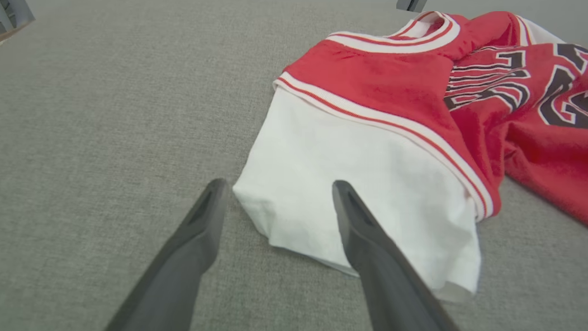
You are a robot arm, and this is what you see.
What is the distance between the camera and pixel 110,233 (cm)? Leave out the unit.
Answer:
13.2
What is the distance between the camera and pixel 327,277 (cm)? Leave out the unit.
Answer:
13.5
What is the distance between the camera and pixel 226,23 (cm)? Leave out the unit.
Answer:
26.8
What is the distance between the camera and pixel 448,29 (cm)? Leave out the unit.
Answer:
25.5
What is the distance between the camera and pixel 474,108 (cm)? Leave out the unit.
Answer:
17.8
What is the distance between the camera and pixel 441,140 (cm)? Leave out the unit.
Answer:
15.9
How far is pixel 47,128 from me, looking through this camera (cm)? Leave out the unit.
Answer:
16.4
